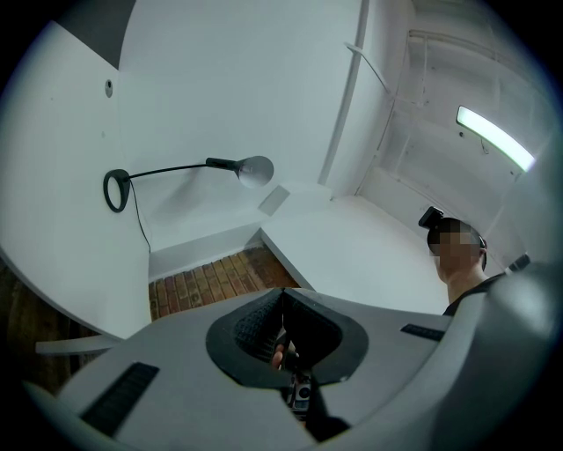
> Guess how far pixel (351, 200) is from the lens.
1485 millimeters
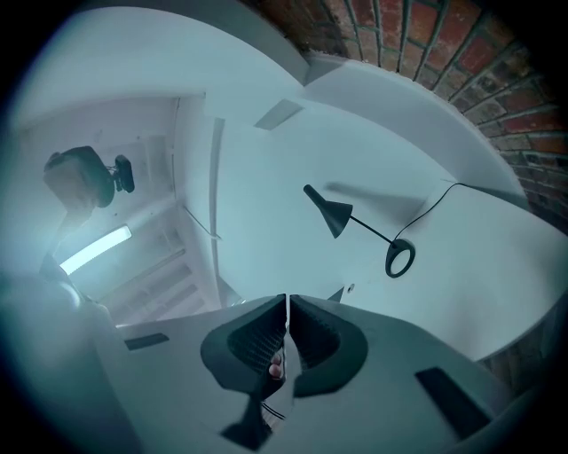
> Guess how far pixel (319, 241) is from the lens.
757 millimeters
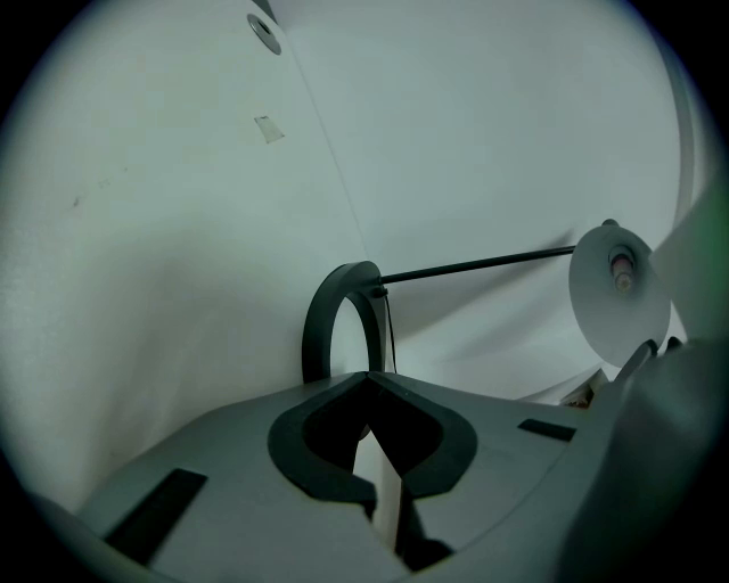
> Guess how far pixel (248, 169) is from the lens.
67 millimeters
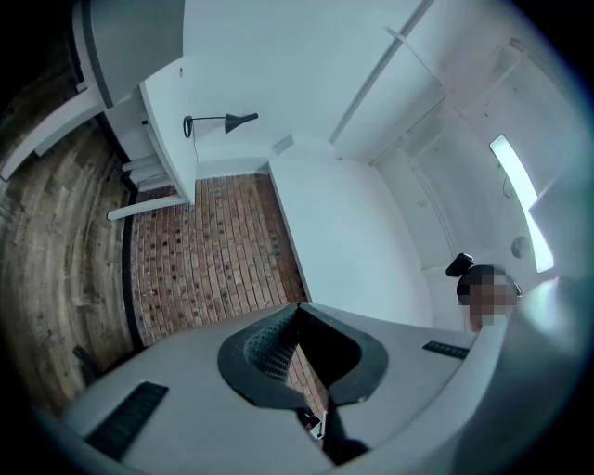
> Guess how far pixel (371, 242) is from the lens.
1234 millimeters
